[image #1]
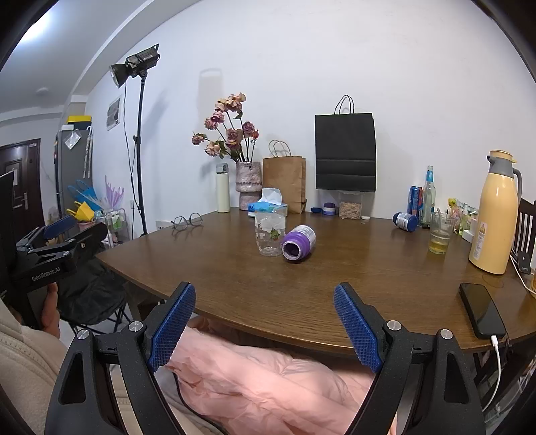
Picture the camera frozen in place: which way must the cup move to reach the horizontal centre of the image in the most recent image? left
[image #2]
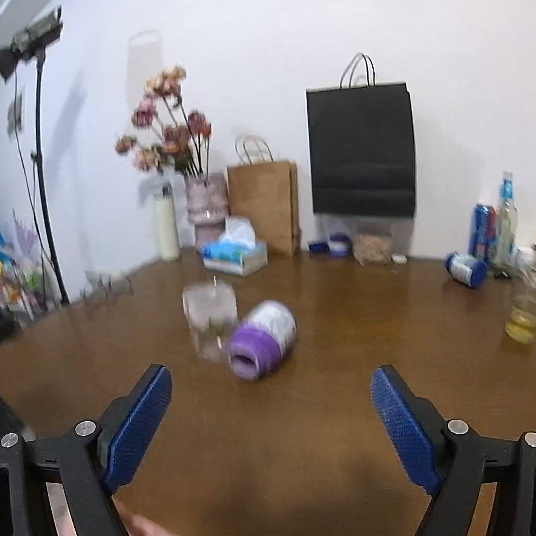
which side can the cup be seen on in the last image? right
